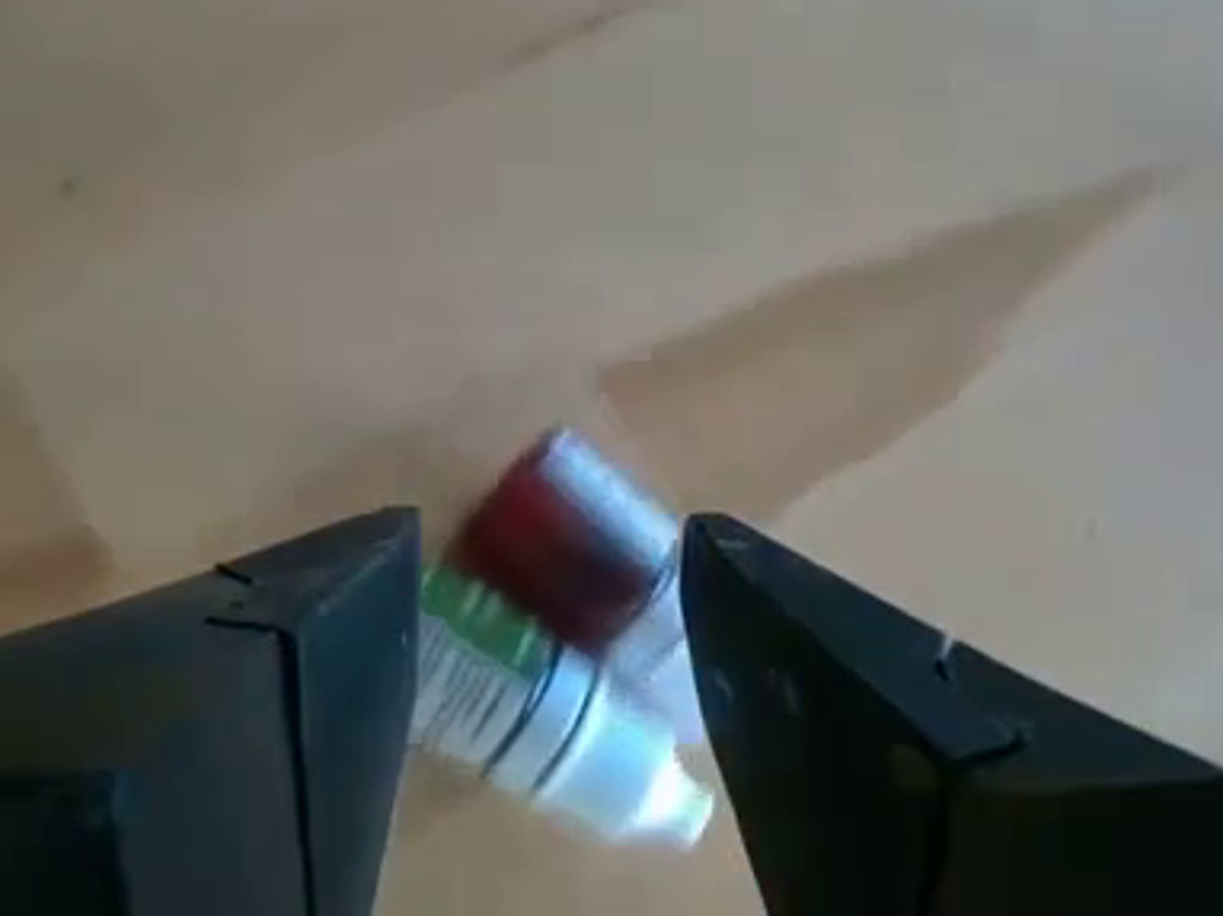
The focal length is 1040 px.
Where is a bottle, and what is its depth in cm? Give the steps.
Location: (522, 713)
Endpoints: (514, 794), (588, 659)
Apparent span = √((588 − 514)² + (794 − 659)²) = 154 px
True span ≈ 1.8 cm
Depth = focal length × true span ÷ apparent span = 1040 × 1.8 ÷ 154 = 12.2 cm
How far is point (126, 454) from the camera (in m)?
0.139
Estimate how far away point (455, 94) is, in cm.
17.1
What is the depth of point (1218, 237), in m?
0.190
